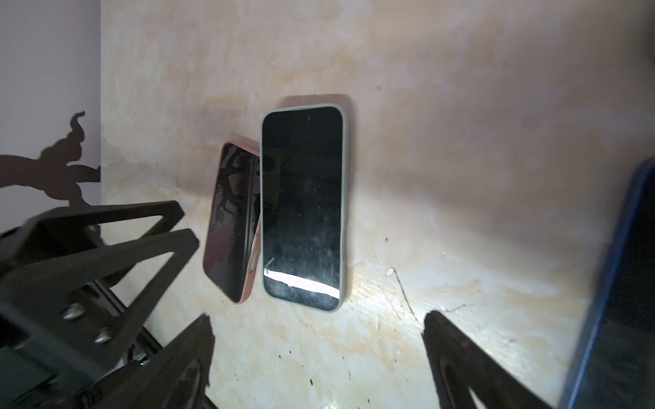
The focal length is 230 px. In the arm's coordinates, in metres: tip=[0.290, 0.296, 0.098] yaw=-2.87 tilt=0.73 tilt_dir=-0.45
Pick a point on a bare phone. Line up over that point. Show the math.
Bare phone: at (230, 256)
Where the gripper would land: (380, 267)
Error right in the image ≈ -0.155 m
Error up in the image ≈ -0.012 m (as if seen from straight overhead; perspective puts the point's pixel above the landing spot)
Image right, in the arm's axes = (cos(yaw), sin(yaw)) = (cos(-2.87), sin(-2.87)) = (-0.963, -0.268)
Image up, in the arm's axes = (-sin(yaw), cos(yaw)) = (0.268, -0.963)
Move = error right × image right + error up × image up = -0.155 × (-0.963, -0.268) + (-0.012) × (0.268, -0.963) = (0.146, 0.053) m
New position = tip + move = (0.290, 0.296) + (0.146, 0.053) = (0.436, 0.349) m
Length of the move = √(0.146² + 0.053²) = 0.155 m
Already lined up (within 0.02 m)? 0.155 ≥ 0.02, so no
